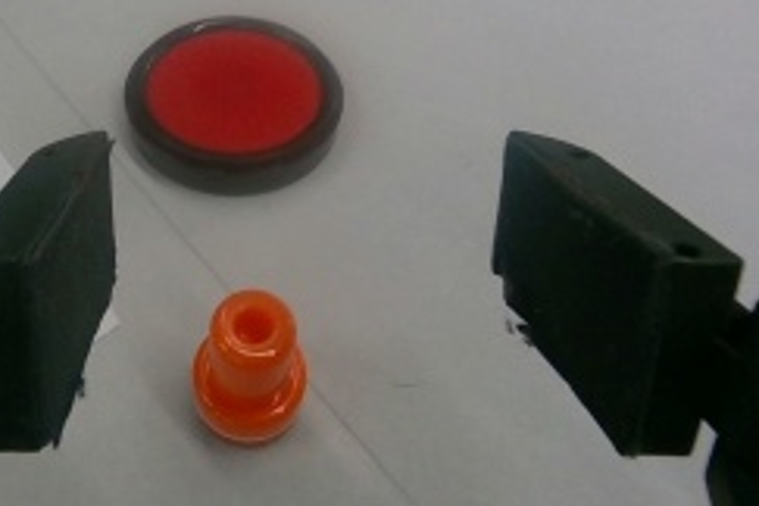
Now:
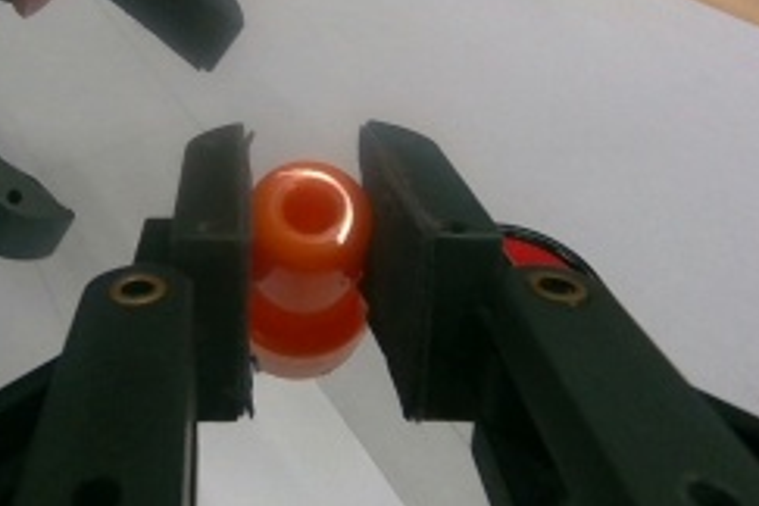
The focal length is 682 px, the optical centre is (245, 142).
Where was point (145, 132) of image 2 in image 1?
out of view
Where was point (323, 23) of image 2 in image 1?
out of view
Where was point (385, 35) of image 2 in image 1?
out of view
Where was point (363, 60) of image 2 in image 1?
out of view
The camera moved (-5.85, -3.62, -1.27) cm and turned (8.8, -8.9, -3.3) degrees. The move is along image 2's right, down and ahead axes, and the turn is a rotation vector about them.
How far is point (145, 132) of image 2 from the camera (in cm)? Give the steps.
Same point in image 1: out of view, so can't triangulate
Depth ≈ 32.4 cm
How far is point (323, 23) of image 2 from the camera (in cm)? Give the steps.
Same point in image 1: out of view, so can't triangulate
Depth ≈ 39.2 cm
